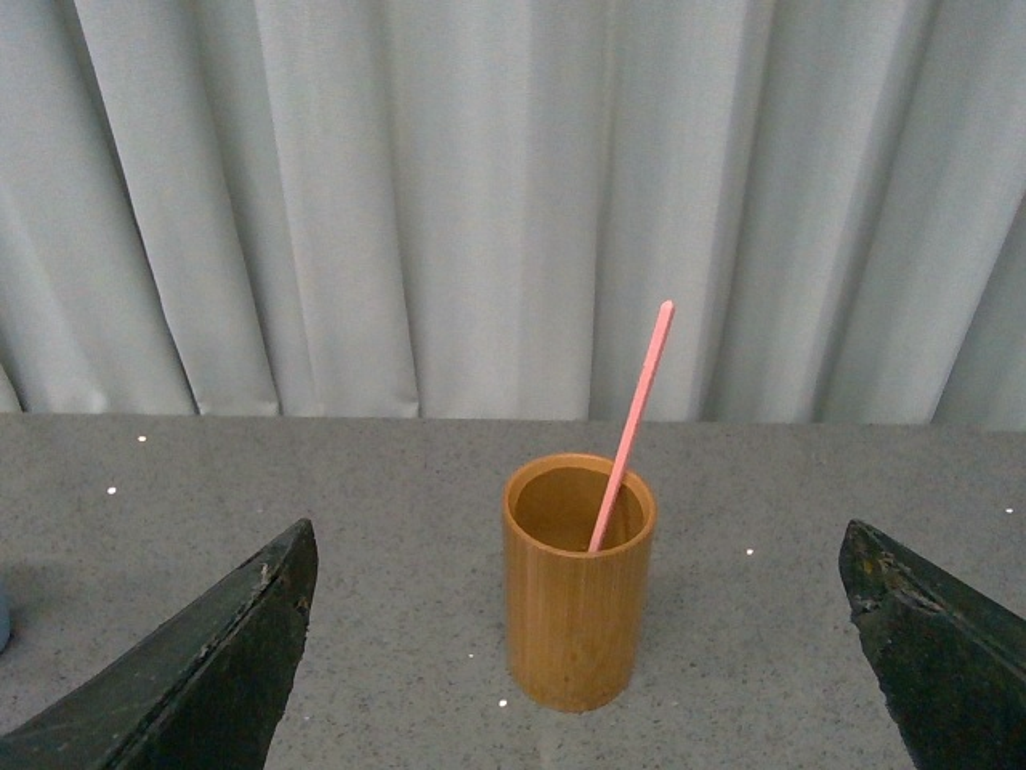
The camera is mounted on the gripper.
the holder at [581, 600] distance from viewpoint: 0.32 m
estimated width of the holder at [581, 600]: 0.07 m
